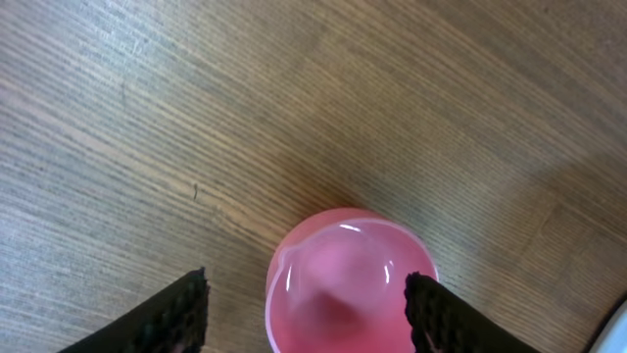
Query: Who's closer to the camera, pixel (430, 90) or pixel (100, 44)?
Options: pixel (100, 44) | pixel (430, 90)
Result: pixel (100, 44)
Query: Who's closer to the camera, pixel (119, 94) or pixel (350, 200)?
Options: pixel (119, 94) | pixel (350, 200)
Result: pixel (119, 94)
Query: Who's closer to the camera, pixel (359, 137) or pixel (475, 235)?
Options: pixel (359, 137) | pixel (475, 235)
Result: pixel (359, 137)
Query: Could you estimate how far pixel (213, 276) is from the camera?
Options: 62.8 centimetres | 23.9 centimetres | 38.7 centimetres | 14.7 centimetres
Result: 14.7 centimetres
